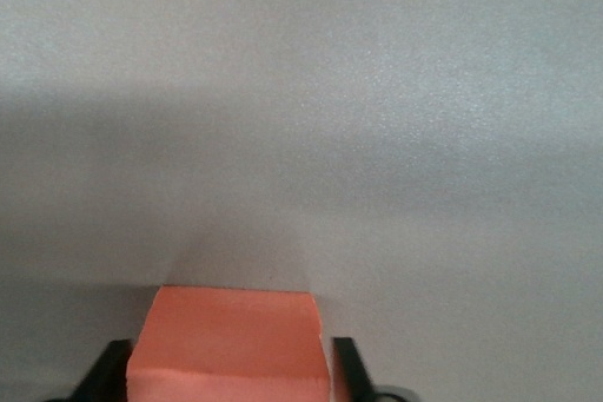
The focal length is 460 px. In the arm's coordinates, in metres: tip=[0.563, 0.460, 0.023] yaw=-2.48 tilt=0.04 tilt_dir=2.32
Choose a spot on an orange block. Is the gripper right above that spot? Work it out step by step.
Orange block: pixel (229, 379)
Where the gripper would land: (231, 355)
Gap right in the image ≈ 0.000 m
Gap up in the image ≈ 0.010 m (as if seen from straight overhead; perspective puts the point's pixel below the landing spot)
Image right, in the arm's axes = (cos(yaw), sin(yaw)) = (cos(-2.48), sin(-2.48)) = (-0.789, -0.614)
Image up, in the arm's axes = (-sin(yaw), cos(yaw)) = (0.614, -0.789)
Move = gap right × image right + gap up × image up = 0.000 × (-0.789, -0.614) + 0.010 × (0.614, -0.789) = (0.006, -0.008) m
Target = tip + move = (0.563, 0.460) + (0.006, -0.008) = (0.569, 0.452) m
Distance to move = √(0.006² + (-0.008)²) = 0.010 m
Lined up (within 0.02 m)? 0.010 < 0.02, so yes
